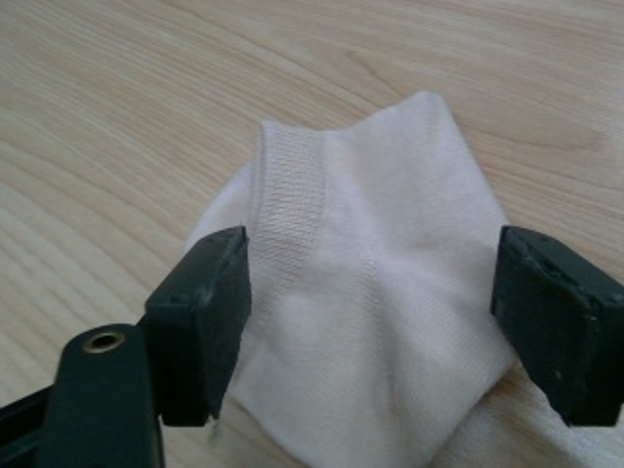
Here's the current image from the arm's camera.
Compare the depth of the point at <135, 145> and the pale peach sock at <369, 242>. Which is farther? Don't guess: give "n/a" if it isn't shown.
the point at <135, 145>
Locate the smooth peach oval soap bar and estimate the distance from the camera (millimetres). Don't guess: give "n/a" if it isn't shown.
n/a
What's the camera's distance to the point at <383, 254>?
about 94 mm
